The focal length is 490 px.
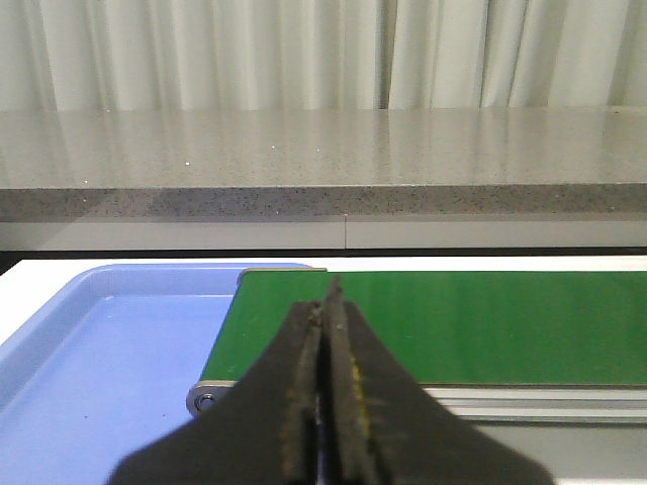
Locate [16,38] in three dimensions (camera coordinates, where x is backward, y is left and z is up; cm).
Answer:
(-111.2, 68.6, 40.4)

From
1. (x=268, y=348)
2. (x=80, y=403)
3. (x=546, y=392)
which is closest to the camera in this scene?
(x=268, y=348)

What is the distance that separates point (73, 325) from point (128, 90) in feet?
2.686

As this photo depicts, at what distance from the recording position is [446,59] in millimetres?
1143

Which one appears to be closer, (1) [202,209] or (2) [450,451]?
(2) [450,451]

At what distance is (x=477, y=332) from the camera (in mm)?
353

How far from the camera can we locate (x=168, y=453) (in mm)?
60

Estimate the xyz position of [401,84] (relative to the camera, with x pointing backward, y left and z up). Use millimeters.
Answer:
(-1168, -182, 319)

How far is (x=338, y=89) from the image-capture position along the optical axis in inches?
46.41

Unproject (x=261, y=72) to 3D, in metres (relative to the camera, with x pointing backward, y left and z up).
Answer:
(-1.144, 0.145, 0.340)

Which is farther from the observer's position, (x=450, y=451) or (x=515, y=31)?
(x=515, y=31)

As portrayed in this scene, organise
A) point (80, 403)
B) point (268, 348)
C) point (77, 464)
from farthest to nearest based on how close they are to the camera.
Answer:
point (80, 403)
point (77, 464)
point (268, 348)

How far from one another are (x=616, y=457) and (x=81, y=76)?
121.6 cm

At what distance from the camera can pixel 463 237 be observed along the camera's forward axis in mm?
631

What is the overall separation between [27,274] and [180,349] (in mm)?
271

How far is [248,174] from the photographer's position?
0.651 m

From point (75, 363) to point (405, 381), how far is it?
43.0cm

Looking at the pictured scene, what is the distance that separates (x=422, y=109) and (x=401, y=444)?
1156mm

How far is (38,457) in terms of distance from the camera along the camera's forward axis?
33.7cm

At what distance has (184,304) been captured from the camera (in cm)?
52.1

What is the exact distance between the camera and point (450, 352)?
1.092ft

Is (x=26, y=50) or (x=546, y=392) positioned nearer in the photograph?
(x=546, y=392)

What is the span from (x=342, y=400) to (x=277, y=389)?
0.035 ft
